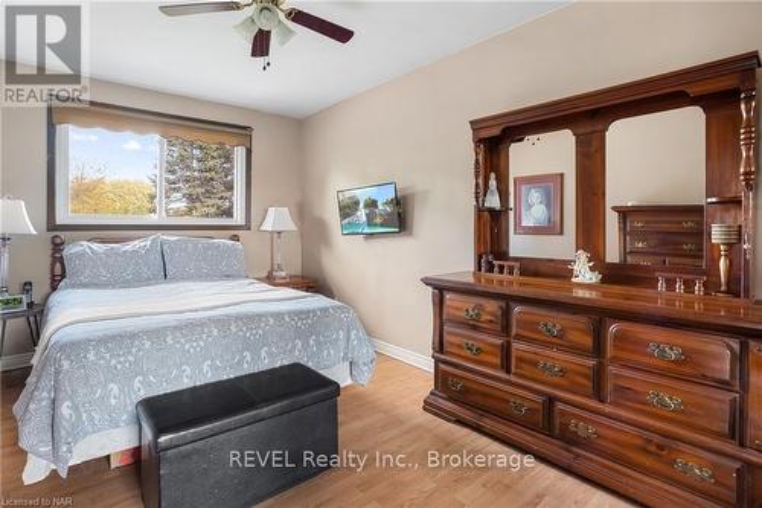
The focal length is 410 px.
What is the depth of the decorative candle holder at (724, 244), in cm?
189.3
